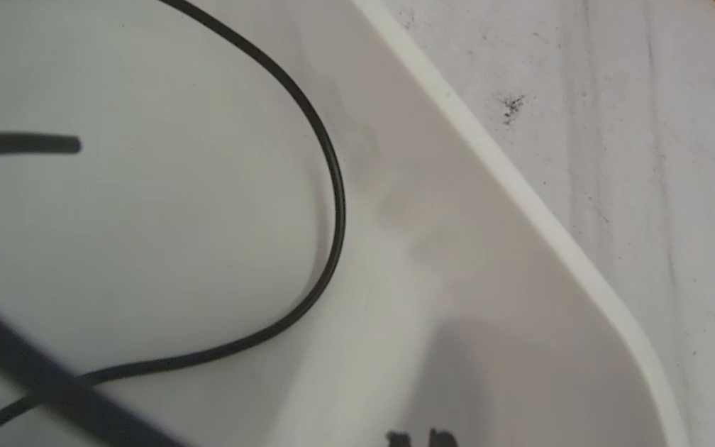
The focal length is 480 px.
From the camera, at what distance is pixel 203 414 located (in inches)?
5.49

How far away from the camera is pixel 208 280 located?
0.476 ft

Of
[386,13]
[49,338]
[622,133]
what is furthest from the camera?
[622,133]

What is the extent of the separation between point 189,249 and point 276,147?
3.7 cm

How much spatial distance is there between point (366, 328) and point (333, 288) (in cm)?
1.5

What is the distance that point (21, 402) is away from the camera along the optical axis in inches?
5.22

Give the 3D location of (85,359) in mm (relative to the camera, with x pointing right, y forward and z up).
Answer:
(-68, 137, -32)

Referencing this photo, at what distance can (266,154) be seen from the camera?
15.2cm

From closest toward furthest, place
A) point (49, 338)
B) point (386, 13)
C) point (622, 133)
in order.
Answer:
1. point (386, 13)
2. point (49, 338)
3. point (622, 133)

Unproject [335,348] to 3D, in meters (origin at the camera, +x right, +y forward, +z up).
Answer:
(-0.005, 0.147, -0.034)

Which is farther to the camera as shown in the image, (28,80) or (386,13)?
(28,80)

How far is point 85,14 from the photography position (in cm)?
15.1

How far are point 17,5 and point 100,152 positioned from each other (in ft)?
0.15

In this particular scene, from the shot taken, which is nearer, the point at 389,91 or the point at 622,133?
the point at 389,91

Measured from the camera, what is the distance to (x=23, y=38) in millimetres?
148

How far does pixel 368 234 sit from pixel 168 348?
6.2cm

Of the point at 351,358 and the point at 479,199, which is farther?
the point at 351,358

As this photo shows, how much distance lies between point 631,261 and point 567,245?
3.85 inches

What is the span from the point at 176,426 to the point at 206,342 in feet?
0.07

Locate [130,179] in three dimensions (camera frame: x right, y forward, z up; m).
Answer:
(-0.063, 0.146, 0.012)

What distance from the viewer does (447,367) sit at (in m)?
0.15

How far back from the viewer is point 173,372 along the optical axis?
0.14 metres

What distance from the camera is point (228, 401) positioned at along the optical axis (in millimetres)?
141
